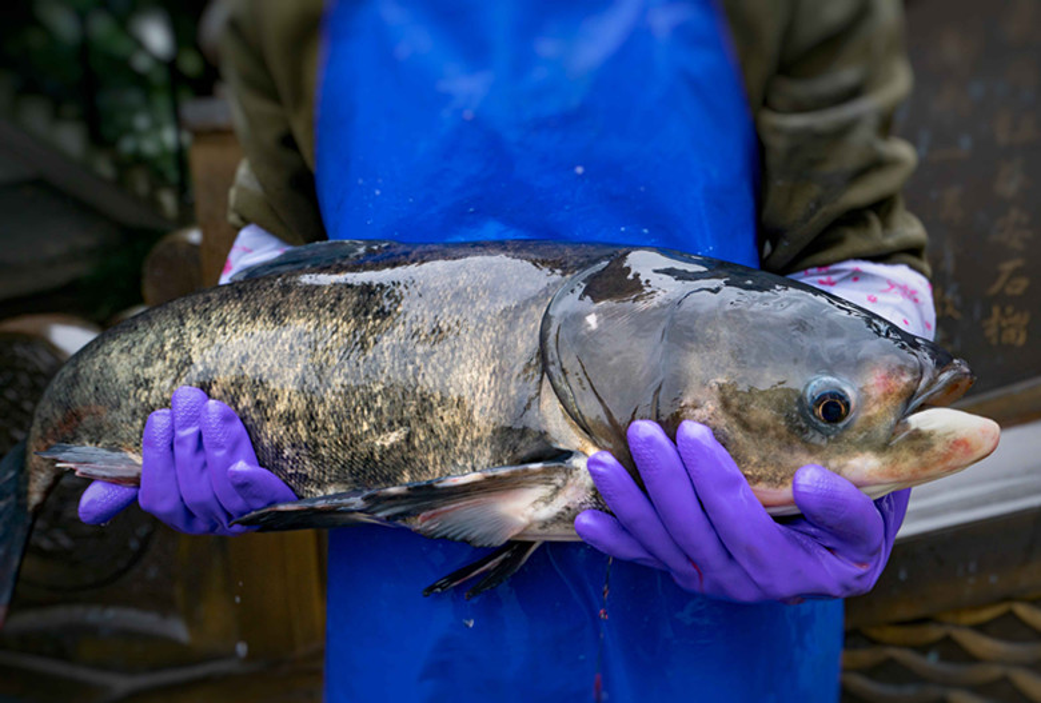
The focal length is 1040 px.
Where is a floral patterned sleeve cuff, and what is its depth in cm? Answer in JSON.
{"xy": [880, 291], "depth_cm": 75.4}
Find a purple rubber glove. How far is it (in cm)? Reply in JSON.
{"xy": [736, 524], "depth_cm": 61.4}
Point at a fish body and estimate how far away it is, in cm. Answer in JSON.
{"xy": [507, 382], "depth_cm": 65.9}
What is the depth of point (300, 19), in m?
0.754
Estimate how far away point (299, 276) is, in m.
0.744
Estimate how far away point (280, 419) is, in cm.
71.5
